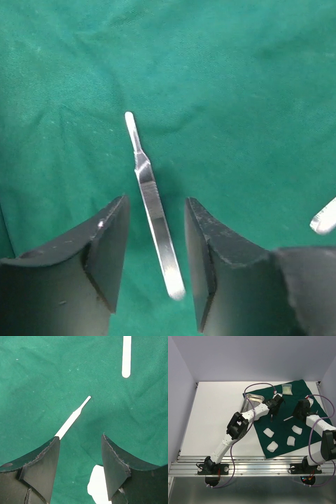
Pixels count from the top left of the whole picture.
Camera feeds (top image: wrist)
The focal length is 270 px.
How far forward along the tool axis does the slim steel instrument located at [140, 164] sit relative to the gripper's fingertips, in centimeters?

2.4 cm.

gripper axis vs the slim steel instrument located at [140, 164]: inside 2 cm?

Yes.

